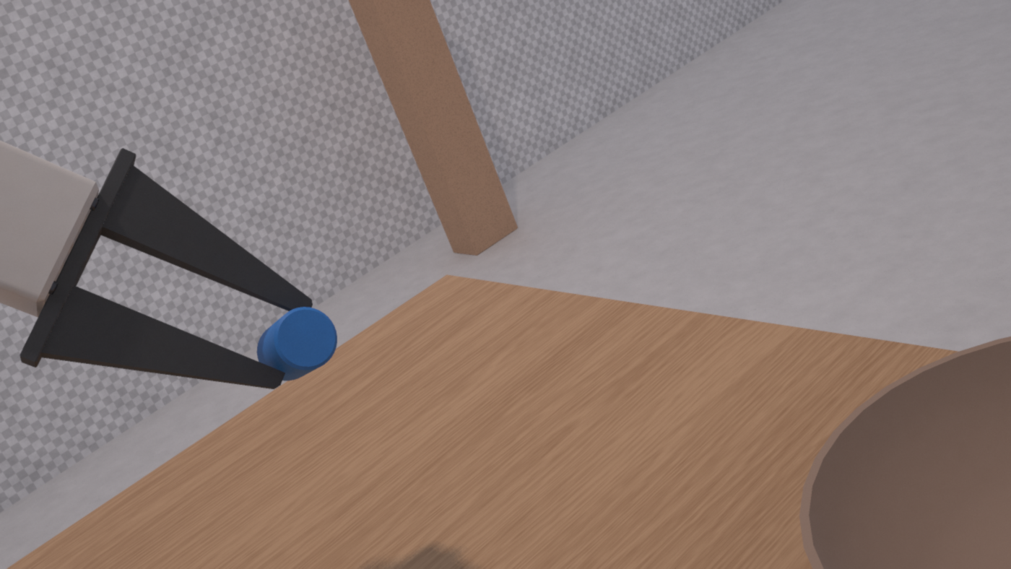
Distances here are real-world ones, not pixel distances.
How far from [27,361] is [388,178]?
11.221 feet

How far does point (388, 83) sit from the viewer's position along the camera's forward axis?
334.4cm

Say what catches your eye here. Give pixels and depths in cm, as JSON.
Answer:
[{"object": "cylinder", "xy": [298, 342], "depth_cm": 39.9}]

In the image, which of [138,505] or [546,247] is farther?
[546,247]

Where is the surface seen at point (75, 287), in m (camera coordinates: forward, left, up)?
(0.384, 0.156, -0.001)

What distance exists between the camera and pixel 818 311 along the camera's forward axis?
238.5 cm

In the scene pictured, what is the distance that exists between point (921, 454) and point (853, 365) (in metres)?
0.114

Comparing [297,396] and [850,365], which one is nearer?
[850,365]

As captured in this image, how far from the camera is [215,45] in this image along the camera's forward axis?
3.321m

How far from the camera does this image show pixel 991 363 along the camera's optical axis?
0.380m

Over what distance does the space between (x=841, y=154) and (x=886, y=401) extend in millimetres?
2938

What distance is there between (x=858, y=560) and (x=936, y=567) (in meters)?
0.031

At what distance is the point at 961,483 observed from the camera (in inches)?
14.57

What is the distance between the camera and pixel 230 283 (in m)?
0.410

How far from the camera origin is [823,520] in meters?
0.340

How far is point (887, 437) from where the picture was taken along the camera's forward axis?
374mm

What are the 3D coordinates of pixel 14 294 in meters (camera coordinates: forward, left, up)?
(0.368, 0.171, -0.003)

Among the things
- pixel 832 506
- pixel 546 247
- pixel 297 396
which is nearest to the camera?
pixel 832 506
